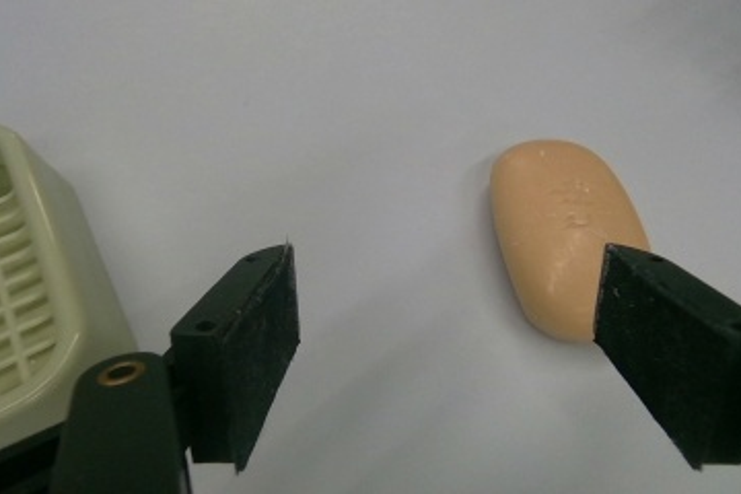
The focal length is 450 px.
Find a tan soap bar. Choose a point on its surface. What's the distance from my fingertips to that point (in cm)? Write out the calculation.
Where the fingertips would meet: at (437, 276), depth ≈ 11.4 cm
Tan soap bar: at (565, 210), depth ≈ 16.7 cm
Ahead = object depth - fingertip depth = 16.7 - 11.4 = 5.3 cm
Right of the fingertips ≈ 5.2 cm
Down from the fingertips ≈ -2.1 cm
Straight-line distance = √(ahead² + right² + down²) = √(5.3² + 5.2² + (-2.1)²) = 7.7 cm
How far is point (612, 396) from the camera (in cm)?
15.6
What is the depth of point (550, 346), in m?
0.165
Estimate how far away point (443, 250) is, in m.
0.185
